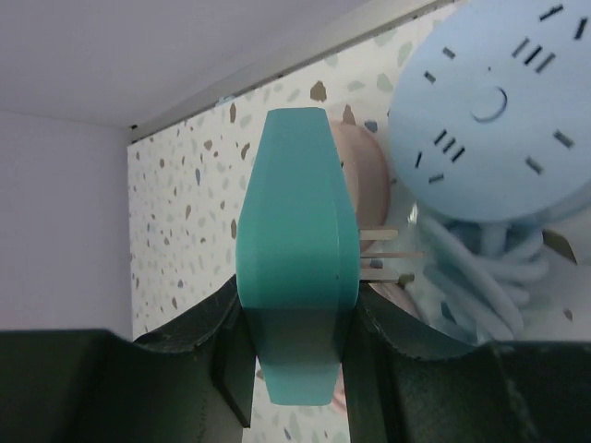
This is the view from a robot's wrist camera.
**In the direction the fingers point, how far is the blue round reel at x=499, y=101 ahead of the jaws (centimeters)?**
It's 5.3cm.

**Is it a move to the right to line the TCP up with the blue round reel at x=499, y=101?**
Yep

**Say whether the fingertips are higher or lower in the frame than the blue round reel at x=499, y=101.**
The fingertips are lower in the frame.

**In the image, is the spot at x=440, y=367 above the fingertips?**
Nope.

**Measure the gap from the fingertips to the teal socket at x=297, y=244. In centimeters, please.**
It's 6.2cm.

